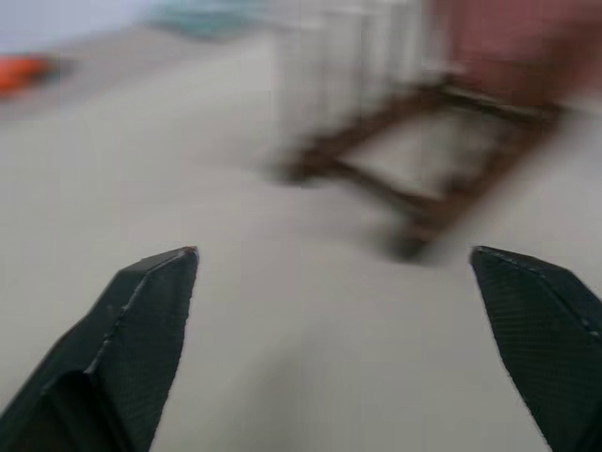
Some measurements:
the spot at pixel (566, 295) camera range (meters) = 0.068
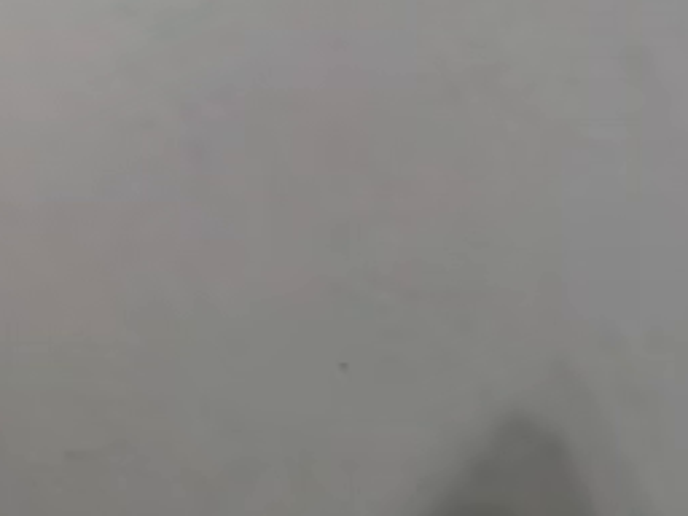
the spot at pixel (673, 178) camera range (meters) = 0.148
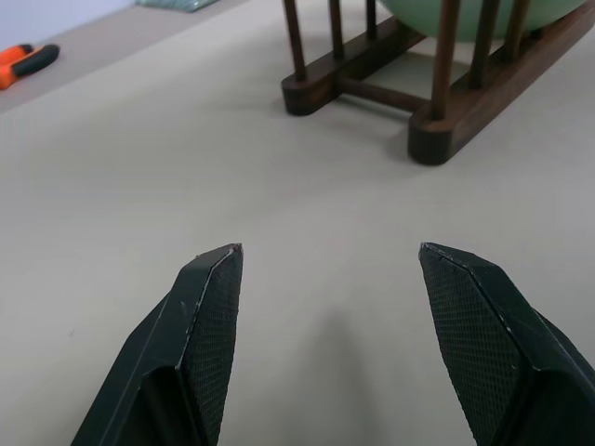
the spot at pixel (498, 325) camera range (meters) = 0.064
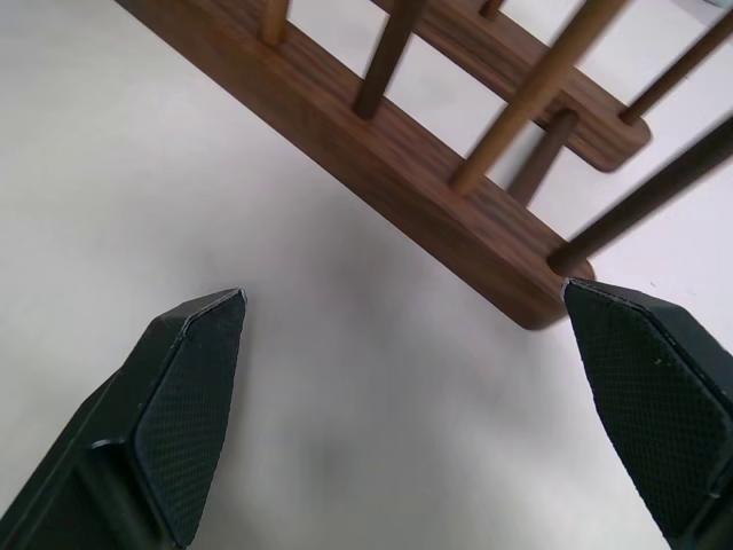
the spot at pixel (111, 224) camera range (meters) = 0.113
